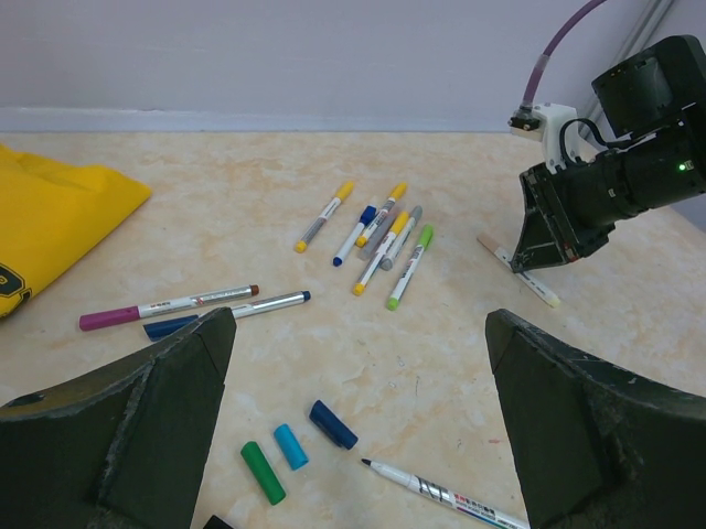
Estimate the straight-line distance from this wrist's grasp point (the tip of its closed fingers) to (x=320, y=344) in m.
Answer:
0.23

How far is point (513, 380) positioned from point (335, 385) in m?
0.24

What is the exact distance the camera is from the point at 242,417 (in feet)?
1.03

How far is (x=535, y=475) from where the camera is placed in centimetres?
10.8

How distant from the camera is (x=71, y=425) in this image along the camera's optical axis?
0.07 meters

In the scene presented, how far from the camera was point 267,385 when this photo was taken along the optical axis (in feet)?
1.10

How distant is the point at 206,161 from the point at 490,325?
0.47 m

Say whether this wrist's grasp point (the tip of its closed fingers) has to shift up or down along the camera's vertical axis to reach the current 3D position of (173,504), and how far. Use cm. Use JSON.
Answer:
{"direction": "down", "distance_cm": 3.8}

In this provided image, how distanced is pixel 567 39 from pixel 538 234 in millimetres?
487

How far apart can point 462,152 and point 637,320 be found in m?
0.35

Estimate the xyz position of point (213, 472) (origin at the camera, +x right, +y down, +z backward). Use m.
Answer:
(-0.096, 0.137, -0.283)

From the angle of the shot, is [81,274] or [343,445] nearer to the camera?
[343,445]

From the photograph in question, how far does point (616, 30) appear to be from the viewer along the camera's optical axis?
29.67 inches

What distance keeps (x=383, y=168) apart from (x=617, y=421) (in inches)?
21.93

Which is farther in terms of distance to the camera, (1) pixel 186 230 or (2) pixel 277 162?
(2) pixel 277 162

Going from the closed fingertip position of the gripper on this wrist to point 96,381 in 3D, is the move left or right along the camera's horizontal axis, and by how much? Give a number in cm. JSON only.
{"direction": "left", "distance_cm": 5.3}

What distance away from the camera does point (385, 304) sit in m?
0.42

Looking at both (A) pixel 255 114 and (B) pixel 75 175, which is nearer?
(B) pixel 75 175

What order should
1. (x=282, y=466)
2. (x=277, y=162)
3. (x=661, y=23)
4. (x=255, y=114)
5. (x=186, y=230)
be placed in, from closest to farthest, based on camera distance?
(x=282, y=466), (x=186, y=230), (x=277, y=162), (x=255, y=114), (x=661, y=23)

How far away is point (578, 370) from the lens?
9.0cm

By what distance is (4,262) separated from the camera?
0.32 m

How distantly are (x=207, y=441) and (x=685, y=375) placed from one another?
50.1 cm

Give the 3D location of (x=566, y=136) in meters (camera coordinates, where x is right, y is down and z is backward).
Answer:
(0.196, -0.122, -0.404)

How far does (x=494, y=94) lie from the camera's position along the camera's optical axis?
2.478ft

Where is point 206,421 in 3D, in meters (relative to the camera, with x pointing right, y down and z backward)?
(-0.044, 0.045, -0.124)

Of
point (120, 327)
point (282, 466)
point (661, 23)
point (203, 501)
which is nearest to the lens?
point (203, 501)

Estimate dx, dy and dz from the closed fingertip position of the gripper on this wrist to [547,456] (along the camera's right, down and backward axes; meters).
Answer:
(0.044, 0.026, 0.049)
